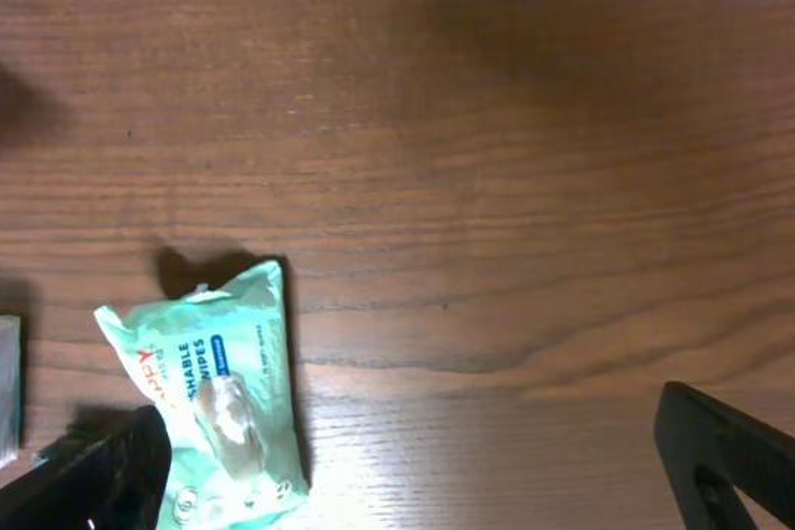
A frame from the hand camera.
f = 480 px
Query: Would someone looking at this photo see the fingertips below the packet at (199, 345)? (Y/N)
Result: Y.
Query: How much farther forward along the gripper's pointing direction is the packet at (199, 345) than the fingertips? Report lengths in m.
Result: I'd say 0.092 m.
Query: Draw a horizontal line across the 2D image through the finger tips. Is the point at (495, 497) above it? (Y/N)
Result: N.
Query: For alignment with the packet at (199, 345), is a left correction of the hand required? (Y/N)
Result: Y.
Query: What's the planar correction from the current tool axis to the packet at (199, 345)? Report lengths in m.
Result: You'd move 0.083 m left and 0.041 m down.
